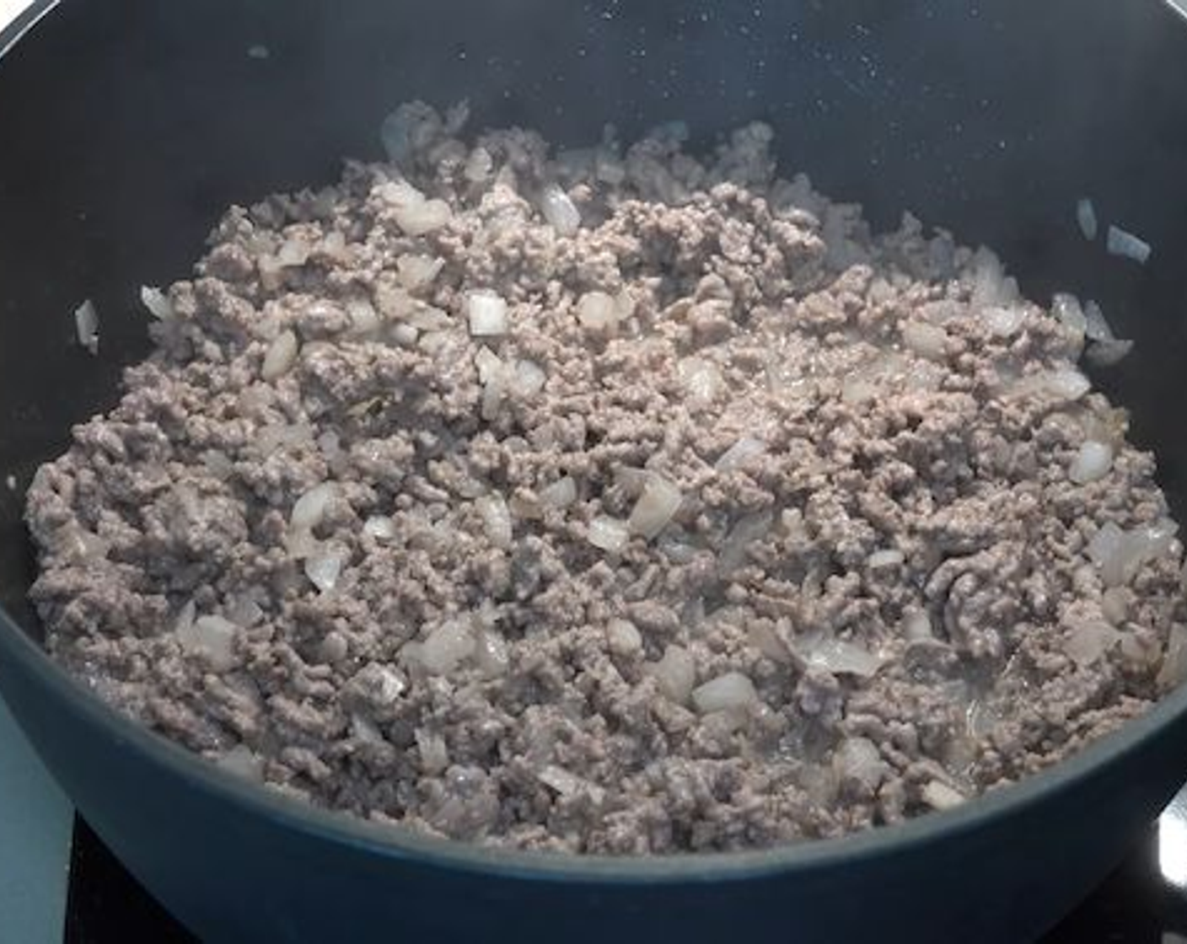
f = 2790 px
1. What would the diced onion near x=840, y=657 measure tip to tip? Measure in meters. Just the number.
0.017
